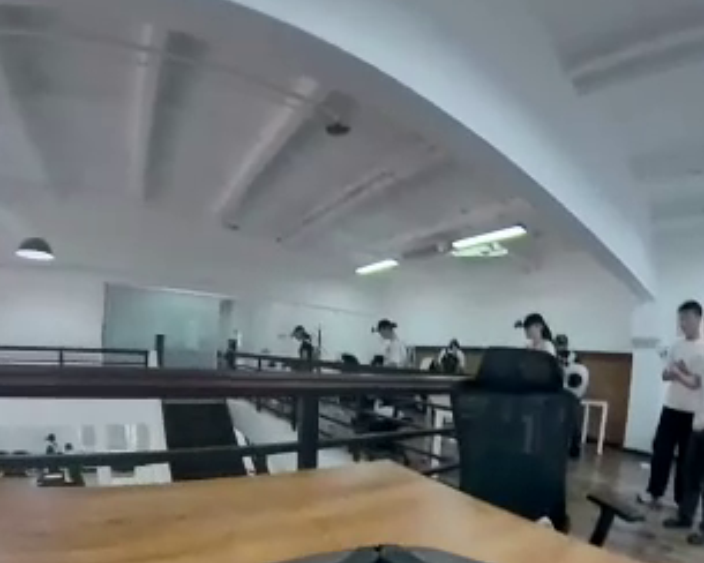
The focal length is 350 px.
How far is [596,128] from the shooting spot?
9.387 feet

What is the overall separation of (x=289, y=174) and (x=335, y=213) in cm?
106.0

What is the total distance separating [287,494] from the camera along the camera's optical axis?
61.4 cm

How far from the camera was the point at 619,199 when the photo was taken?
3.06 meters

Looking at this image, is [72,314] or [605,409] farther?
[72,314]

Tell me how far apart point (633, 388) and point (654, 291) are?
127.8cm

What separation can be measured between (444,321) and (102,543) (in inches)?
249.07

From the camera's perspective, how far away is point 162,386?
825 mm

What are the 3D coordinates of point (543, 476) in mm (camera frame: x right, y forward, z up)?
(714, 1029, -686)

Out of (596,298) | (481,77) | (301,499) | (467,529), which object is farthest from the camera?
(596,298)

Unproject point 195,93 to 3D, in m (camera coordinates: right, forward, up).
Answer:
(-1.670, 3.633, 2.101)

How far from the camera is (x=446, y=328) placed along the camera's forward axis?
6.24 meters

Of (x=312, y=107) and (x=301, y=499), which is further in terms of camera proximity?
(x=312, y=107)

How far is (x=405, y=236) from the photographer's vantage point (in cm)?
638.9

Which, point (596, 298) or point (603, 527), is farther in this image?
point (596, 298)

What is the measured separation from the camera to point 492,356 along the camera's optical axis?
1233 millimetres

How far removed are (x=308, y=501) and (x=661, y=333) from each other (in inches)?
192.14

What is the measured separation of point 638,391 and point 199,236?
7307mm

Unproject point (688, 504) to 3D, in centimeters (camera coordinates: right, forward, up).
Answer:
(248.2, 151.9, -143.6)

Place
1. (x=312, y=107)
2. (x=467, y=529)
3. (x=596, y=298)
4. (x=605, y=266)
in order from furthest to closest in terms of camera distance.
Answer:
1. (x=596, y=298)
2. (x=312, y=107)
3. (x=605, y=266)
4. (x=467, y=529)

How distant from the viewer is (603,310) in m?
4.42

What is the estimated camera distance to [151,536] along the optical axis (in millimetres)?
394

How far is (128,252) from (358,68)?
5.67 meters
